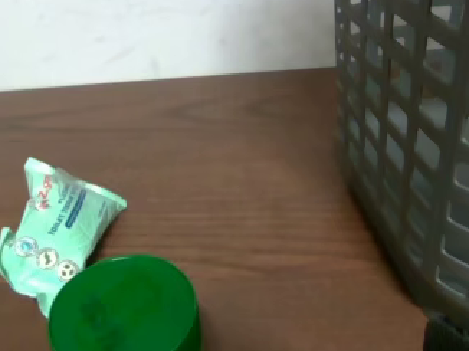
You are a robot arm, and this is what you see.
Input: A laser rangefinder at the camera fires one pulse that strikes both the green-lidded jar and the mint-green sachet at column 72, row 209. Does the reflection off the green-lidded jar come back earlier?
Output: yes
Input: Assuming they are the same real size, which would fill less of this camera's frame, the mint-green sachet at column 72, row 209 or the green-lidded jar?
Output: the mint-green sachet
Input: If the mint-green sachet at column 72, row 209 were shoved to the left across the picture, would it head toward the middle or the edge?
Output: the edge
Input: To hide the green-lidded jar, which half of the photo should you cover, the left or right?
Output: left
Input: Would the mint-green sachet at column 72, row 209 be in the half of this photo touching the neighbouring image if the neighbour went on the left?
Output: yes
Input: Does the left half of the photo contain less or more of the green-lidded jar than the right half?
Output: more
